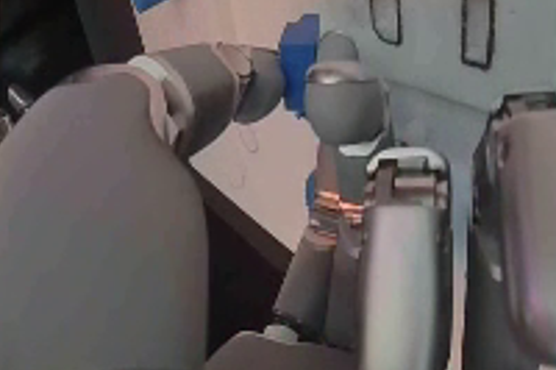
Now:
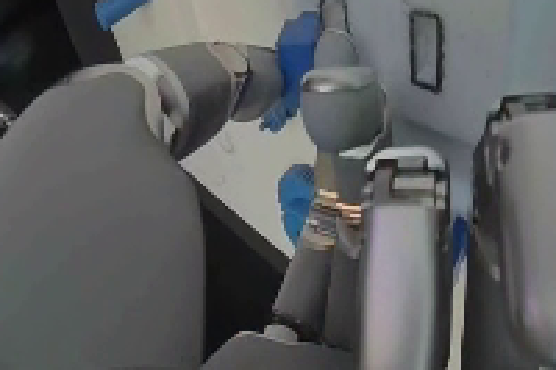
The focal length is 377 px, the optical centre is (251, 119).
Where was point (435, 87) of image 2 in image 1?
[484, 64]
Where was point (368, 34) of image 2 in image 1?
[417, 14]
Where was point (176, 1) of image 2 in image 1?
out of view
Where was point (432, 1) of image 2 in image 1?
out of view
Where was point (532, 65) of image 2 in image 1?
out of view
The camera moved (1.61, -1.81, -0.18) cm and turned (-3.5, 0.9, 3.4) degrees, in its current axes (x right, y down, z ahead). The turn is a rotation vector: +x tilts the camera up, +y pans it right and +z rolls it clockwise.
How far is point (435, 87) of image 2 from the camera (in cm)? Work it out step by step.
Same point in image 1: (484, 64)
Lens distortion: too large to triangulate
Depth ≈ 11.8 cm
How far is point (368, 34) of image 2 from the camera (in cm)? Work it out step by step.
Same point in image 1: (417, 14)
Lens distortion: too large to triangulate
Depth ≈ 13.1 cm
